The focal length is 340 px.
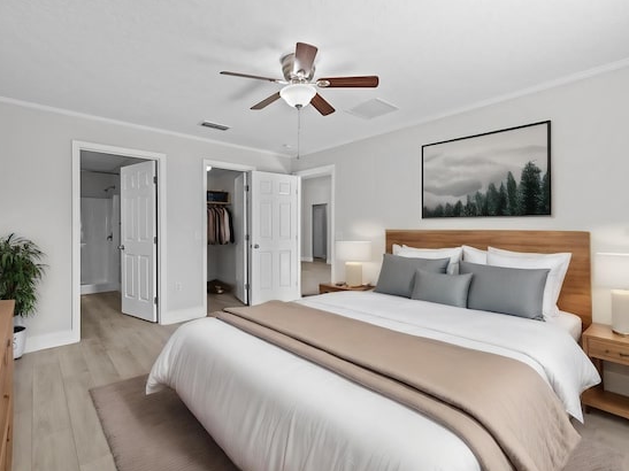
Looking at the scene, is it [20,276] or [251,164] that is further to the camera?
[251,164]

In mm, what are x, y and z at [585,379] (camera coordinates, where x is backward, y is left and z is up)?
(-2163, -1640, -874)

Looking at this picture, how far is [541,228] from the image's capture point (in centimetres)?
305

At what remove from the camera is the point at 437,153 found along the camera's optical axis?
3.72 m

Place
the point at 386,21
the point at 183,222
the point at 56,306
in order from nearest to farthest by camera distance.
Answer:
the point at 386,21 < the point at 56,306 < the point at 183,222

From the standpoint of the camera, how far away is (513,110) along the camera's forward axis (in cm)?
319

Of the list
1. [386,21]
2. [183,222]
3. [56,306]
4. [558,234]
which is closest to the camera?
[386,21]

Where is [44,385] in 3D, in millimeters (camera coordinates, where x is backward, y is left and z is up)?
(-2613, 2153, -1192)

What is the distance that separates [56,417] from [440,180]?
3.85 metres

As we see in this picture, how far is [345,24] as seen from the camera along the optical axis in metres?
2.05

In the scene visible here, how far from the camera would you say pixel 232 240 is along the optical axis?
6.43 metres

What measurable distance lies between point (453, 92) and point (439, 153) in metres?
0.71

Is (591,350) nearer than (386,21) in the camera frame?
No

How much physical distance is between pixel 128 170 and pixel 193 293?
6.42 feet

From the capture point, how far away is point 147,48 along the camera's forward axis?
2.27m

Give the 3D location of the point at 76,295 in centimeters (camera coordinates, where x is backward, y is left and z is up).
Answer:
(-356, 258, -65)

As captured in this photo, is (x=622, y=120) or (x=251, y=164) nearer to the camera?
(x=622, y=120)

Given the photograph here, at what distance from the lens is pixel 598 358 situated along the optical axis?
2.54 m

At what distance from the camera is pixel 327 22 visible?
2.02m

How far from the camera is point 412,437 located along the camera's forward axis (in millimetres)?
1125

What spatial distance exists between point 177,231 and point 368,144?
2.75 m

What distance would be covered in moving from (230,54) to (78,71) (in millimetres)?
1291

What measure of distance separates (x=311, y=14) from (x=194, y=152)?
3.07 metres
